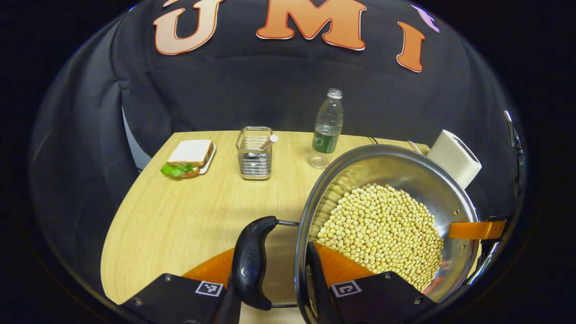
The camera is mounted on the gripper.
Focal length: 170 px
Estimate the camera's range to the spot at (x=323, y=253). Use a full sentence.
Along the camera's viewing axis, the spot at (x=323, y=253) is 108 millimeters out.

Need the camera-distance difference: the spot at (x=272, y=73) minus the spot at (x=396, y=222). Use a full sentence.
The depth offset of the spot at (x=272, y=73) relative to the spot at (x=396, y=222) is 292 millimeters.

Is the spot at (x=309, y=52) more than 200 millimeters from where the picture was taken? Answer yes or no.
yes

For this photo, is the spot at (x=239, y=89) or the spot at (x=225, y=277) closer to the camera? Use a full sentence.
Between the spot at (x=239, y=89) and the spot at (x=225, y=277), the one more in the foreground is the spot at (x=225, y=277).

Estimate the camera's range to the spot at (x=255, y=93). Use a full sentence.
The z-distance from the camera to the spot at (x=255, y=93) is 520 millimeters.

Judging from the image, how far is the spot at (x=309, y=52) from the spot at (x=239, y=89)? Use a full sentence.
The estimated distance from the spot at (x=239, y=89) to the spot at (x=309, y=52) is 278 millimeters.

